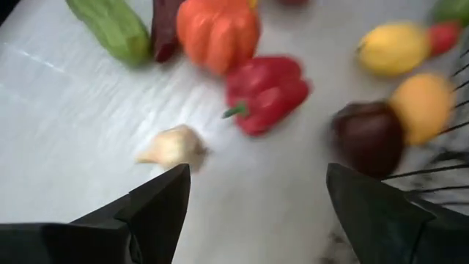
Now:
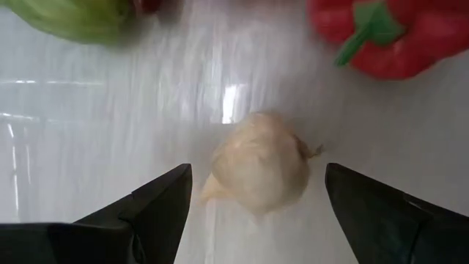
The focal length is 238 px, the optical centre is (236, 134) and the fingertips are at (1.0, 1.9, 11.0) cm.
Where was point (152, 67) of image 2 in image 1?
[145, 85]
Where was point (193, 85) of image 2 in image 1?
[161, 104]
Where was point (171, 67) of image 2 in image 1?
[155, 89]
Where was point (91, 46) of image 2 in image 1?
[119, 61]
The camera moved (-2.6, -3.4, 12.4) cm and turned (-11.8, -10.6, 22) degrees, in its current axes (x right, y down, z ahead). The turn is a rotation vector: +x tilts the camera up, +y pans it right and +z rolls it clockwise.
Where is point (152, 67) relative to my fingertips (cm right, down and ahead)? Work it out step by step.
Same point in image 1: (145, 85)
Lens distortion: small
Without the rotation = (145, 85) rotated by (11.8, 10.6, -22) degrees = (168, 67)
Disparity in x = 168 − 152 = 16 px
Pixels from centre = 168 − 236 = -68 px
Depth = (focal length × move right − pixels from centre × move ahead) ÷ disparity = (238 × (-2.6) − (-68) × 12.4) ÷ 16 = (-618.8 − (-843.2)) ÷ 16 = 224.4 ÷ 16 = 14.0 cm
Right of the camera = (x − centre x) × depth ÷ focal length = (152 − 236) × 14.0 ÷ 238 = -4.9 cm
Down from the camera = (y − centre y) × depth ÷ focal length = (67 − 134) × 14.0 ÷ 238 = -3.9 cm
From the fingertips = (right, down, depth) − fingertips = (-4.9, -3.9, 14.0) − (1.0, 1.9, 11.0) = (-5.9, -5.8, 3.0) cm
Would the fingertips close on that exact spot? no
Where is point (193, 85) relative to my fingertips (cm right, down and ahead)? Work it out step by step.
Same point in image 1: (161, 104)
Lens distortion: small
Without the rotation = (161, 104) rotated by (11.8, 10.6, -22) degrees = (190, 78)
Disparity in y = 78 − 85 = -7 px, too small to triangulate
Depth by eye ≈ 14.2 cm
Right of the camera = (x − centre x) × depth ÷ focal length = (193 − 236) × 14.2 ÷ 238 = -2.6 cm
Down from the camera = (y − centre y) × depth ÷ focal length = (85 − 134) × 14.2 ÷ 238 = -2.9 cm
From the fingertips = (right, down, depth) − fingertips = (-2.6, -2.9, 14.2) − (1.0, 1.9, 11.0) = (-3.6, -4.8, 3.2) cm
Would the fingertips close on that exact spot? no
